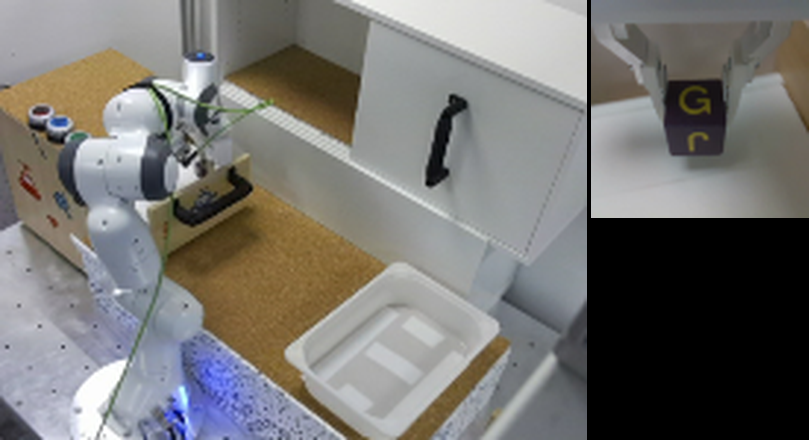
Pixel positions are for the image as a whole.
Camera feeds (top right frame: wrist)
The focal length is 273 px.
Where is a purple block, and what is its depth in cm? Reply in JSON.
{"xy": [698, 120], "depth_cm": 17.8}
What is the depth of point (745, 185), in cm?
19.8
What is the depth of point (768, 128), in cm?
22.4
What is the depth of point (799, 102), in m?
0.218
